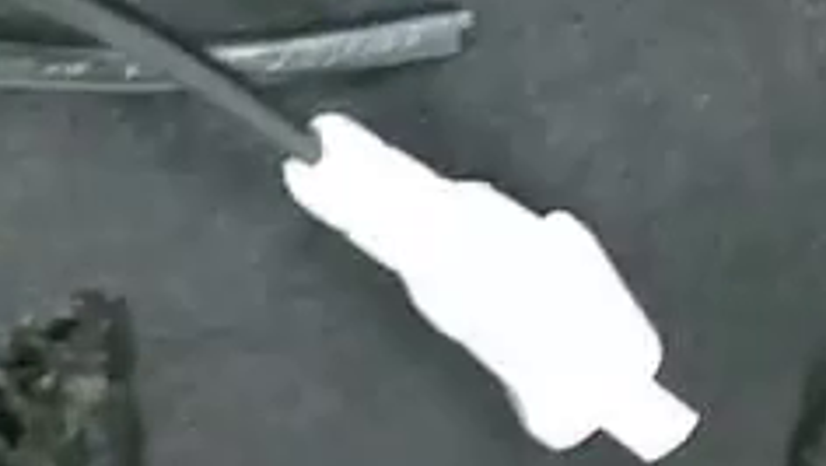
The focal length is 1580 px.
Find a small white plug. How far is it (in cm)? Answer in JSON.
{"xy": [512, 282], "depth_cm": 16.2}
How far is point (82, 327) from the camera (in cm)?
12.4
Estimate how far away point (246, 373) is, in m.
0.172
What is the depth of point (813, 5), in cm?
16.3
